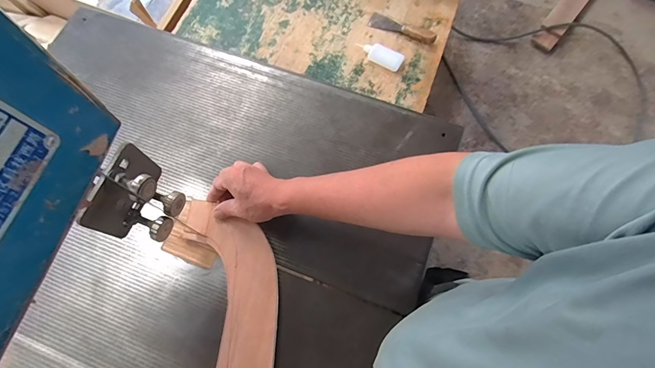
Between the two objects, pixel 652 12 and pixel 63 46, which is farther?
pixel 652 12

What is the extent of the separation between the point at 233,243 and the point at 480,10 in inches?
75.19

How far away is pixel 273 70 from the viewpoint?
0.638 meters

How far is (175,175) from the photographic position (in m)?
0.557

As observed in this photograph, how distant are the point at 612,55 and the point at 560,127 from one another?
629 mm

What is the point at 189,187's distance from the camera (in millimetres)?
552

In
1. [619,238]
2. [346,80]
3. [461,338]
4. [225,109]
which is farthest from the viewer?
[346,80]

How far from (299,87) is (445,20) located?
44.3 centimetres

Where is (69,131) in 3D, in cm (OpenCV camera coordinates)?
(-12.1, -2.4, 15.8)

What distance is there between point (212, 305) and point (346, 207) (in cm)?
25.3

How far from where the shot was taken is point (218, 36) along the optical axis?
2.624ft

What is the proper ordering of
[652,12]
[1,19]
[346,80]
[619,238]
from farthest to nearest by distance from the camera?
[652,12]
[346,80]
[619,238]
[1,19]

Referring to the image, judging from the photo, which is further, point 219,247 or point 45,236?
point 219,247

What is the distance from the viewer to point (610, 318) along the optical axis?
0.639 ft

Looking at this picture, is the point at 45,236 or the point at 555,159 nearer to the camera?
the point at 45,236

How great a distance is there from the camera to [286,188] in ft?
1.468

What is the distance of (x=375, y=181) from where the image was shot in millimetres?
388

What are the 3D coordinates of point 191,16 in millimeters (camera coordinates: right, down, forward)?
(-325, -396, 818)

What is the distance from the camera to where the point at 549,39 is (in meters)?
1.837

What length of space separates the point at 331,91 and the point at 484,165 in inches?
14.24

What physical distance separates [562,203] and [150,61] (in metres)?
0.669

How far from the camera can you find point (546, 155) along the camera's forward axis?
0.290 metres

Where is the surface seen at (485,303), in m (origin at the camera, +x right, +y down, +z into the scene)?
(0.143, 0.109, 0.322)
